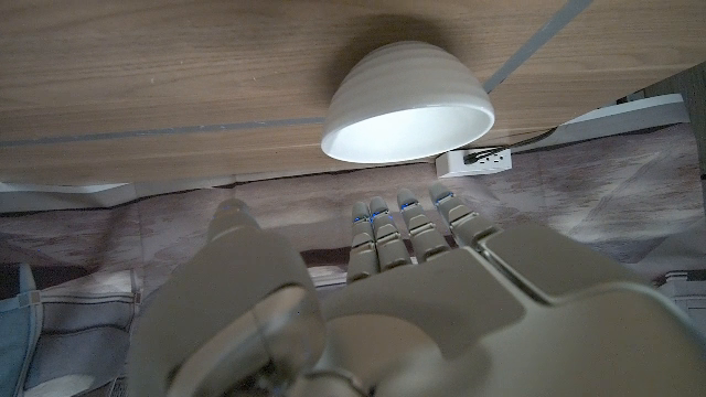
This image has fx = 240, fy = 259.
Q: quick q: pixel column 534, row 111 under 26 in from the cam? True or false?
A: True.
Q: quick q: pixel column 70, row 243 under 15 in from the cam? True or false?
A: False.
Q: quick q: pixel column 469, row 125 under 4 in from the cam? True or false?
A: False.
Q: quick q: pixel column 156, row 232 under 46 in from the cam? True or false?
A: True.
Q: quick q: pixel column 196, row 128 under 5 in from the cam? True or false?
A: False.
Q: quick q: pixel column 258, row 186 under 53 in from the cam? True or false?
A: True.
